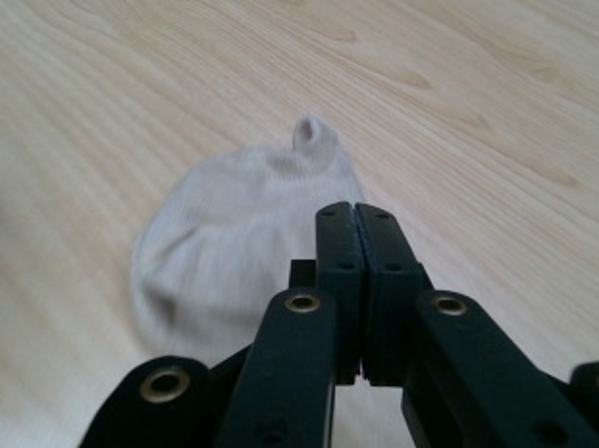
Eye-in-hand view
[request] Quick one: depth of the spot at pixel (517, 175)?
Options: 337 millimetres | 606 millimetres | 187 millimetres
[reply] 187 millimetres
[request] Estimate depth: the spot at pixel (41, 193).
Options: 85 millimetres | 172 millimetres
[reply] 172 millimetres
[request] So which is further, the spot at pixel (598, 16) or the spot at pixel (411, 335)?
Options: the spot at pixel (598, 16) | the spot at pixel (411, 335)
[reply] the spot at pixel (598, 16)
[request] More than 60 millimetres between the camera and the spot at pixel (60, 333)?
Options: Yes | No
[reply] Yes
[request] Do you think the spot at pixel (135, 331) or the spot at pixel (122, 31) is closer to the camera?
Options: the spot at pixel (135, 331) | the spot at pixel (122, 31)
[reply] the spot at pixel (135, 331)
[request] For the log: distance between the spot at pixel (517, 175) and the spot at pixel (122, 31)?
Options: 100 millimetres | 211 millimetres | 47 millimetres
[reply] 211 millimetres
[request] How far is the spot at pixel (60, 333) from the spot at pixel (135, 331)?
Options: 37 millimetres | 25 millimetres
[reply] 25 millimetres
